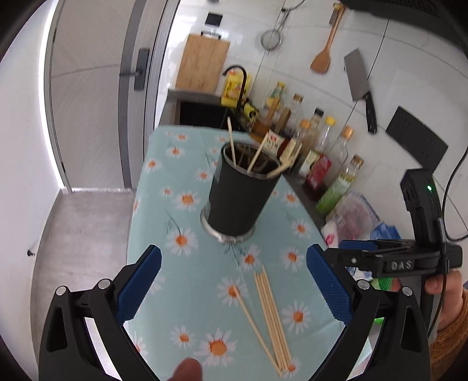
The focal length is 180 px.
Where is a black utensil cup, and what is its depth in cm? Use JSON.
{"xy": [239, 195], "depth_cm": 27.7}
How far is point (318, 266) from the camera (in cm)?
9.3
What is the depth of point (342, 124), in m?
0.47
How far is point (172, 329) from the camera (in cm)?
20.4
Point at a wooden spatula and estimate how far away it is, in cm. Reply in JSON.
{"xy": [321, 64], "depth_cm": 49.0}
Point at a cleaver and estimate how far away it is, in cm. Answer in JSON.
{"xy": [354, 66], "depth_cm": 35.8}
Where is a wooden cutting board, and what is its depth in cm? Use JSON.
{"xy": [204, 57], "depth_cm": 81.5}
